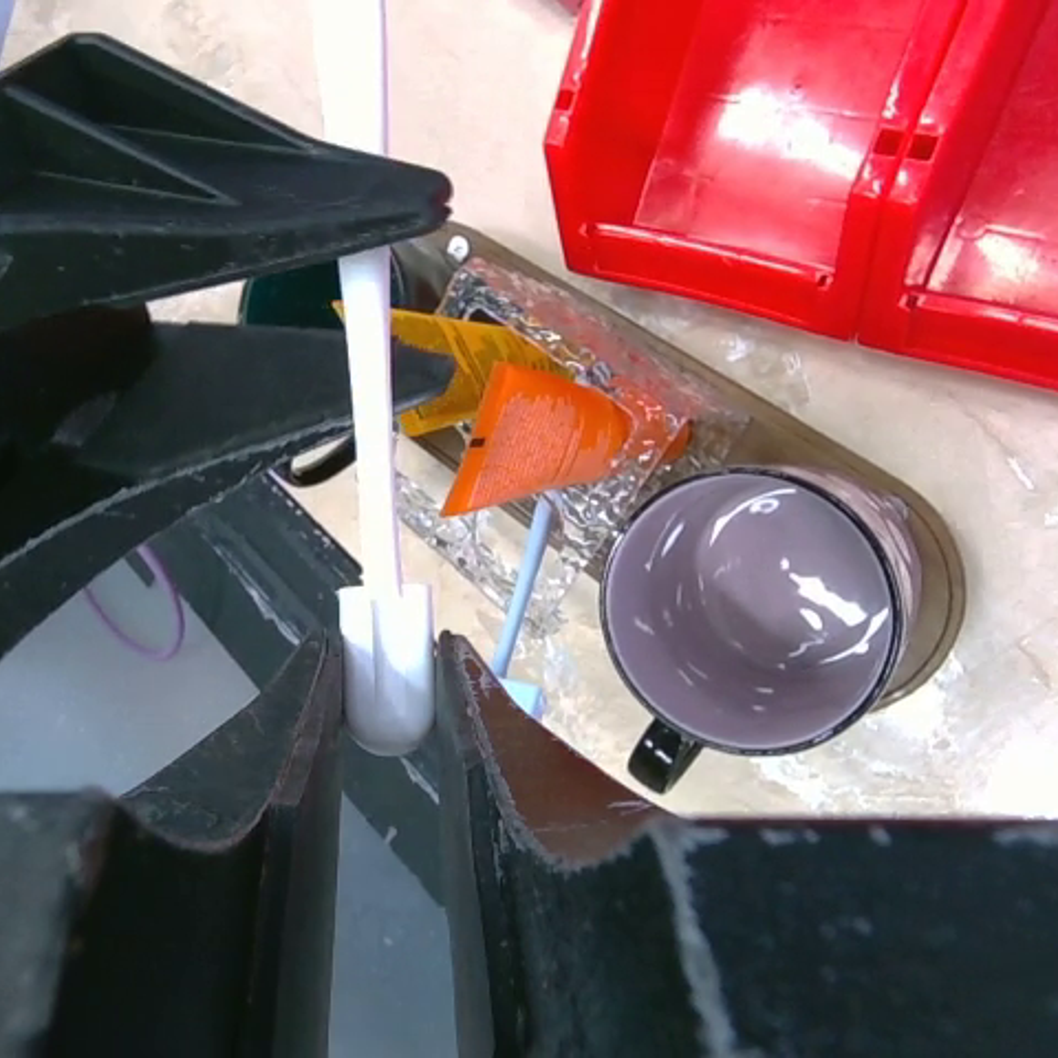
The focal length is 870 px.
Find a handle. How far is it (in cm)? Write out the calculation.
Position in the image: (664, 754)
Opposite edges: (638, 742), (683, 773)
Size in pixels = √((683 − 638)² + (773 − 742)²) = 55 px
Real size ≈ 1.8 cm
Depth = focal length × real size / size in pixels = 870 × 1.8 / 55 = 28.5 cm
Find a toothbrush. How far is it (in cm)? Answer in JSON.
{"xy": [386, 616], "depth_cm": 14.6}
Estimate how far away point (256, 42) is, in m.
0.497
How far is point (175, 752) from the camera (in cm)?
58.9
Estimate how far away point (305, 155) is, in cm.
15.4
